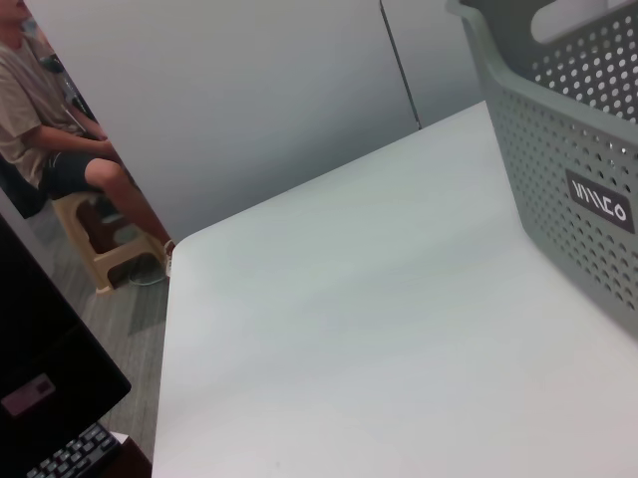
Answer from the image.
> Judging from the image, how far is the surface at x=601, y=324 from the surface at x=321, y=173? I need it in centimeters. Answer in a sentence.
The distance of the surface at x=601, y=324 from the surface at x=321, y=173 is about 50.3 centimeters.
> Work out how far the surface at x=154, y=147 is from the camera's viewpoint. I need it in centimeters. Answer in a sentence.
The scene depth at the surface at x=154, y=147 is 80.8 centimeters.
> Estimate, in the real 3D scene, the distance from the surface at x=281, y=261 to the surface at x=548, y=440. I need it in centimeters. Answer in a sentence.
A straight line from the surface at x=281, y=261 to the surface at x=548, y=440 would be 33.6 centimeters long.
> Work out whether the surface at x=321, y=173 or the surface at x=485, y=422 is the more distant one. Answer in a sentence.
When the surface at x=321, y=173 and the surface at x=485, y=422 are compared by camera distance, the farther is the surface at x=321, y=173.
